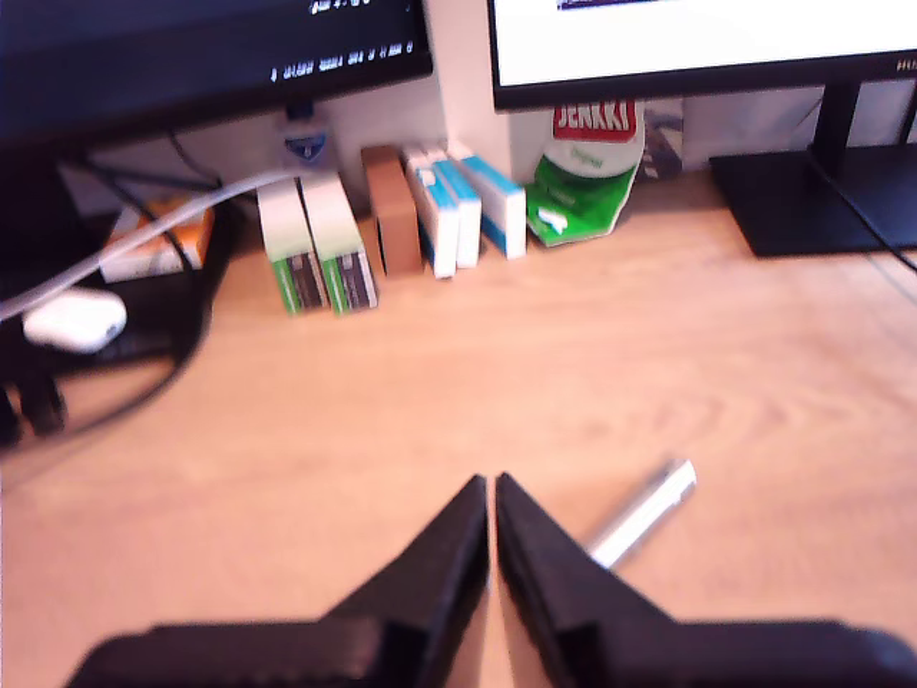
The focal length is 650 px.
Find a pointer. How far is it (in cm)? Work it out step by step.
Position in the image: (642, 512)
Endpoints: (631, 499), (657, 525)
Size in the image = sqrt((657 - 631)^2 + (525 - 499)^2) = 37 px
True size ≈ 1.6 cm
Distance = focal length * true size / size in the image = 650 * 1.6 / 37 = 28.1 cm
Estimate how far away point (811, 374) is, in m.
0.36
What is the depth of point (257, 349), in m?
0.43
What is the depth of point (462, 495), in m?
0.12
